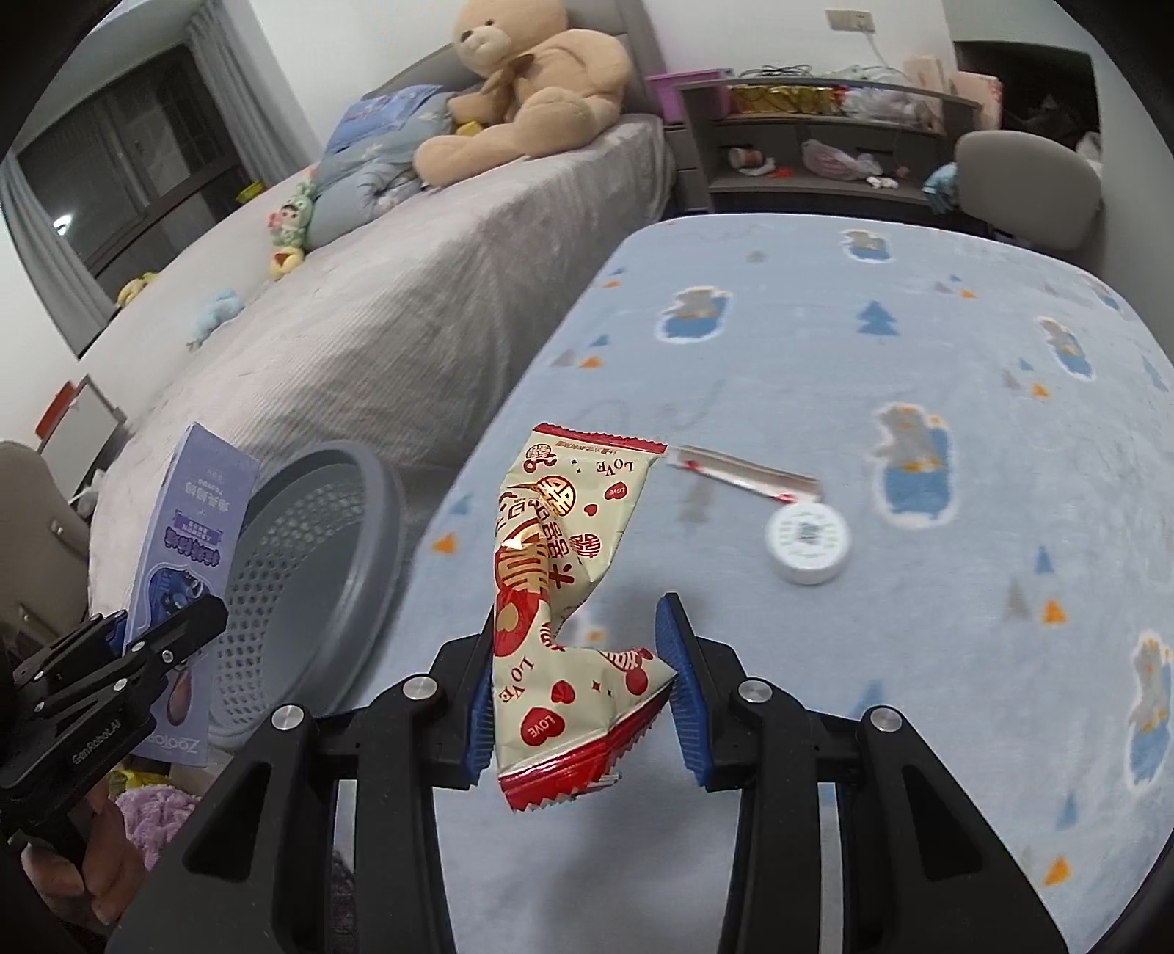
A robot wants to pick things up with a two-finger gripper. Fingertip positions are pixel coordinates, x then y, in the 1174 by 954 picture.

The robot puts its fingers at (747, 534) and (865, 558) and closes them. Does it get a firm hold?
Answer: Yes

